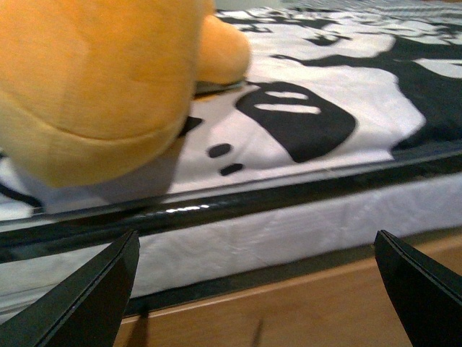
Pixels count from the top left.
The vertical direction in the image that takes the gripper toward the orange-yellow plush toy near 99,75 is up.
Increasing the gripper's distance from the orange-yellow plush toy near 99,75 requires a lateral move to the right.
